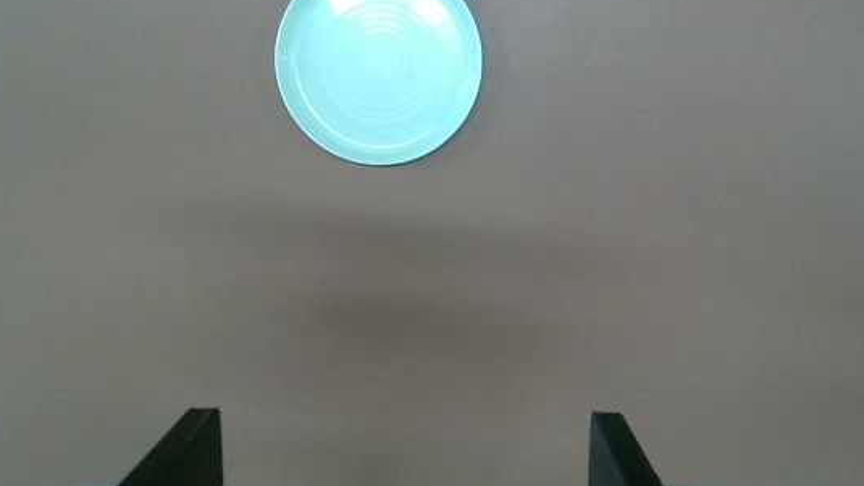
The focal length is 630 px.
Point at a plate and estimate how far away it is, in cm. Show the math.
Position in the image: (380, 46)
Edge pixels: (275, 59), (480, 59)
Apparent size = 480 - 275 = 205 px
Actual size ≈ 18.4 cm
Distance = focal length · actual size / apparent size = 630 · 18.4 / 205 = 56.5 cm
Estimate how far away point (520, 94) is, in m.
0.58
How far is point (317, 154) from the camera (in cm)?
58.5
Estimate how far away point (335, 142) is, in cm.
57.5
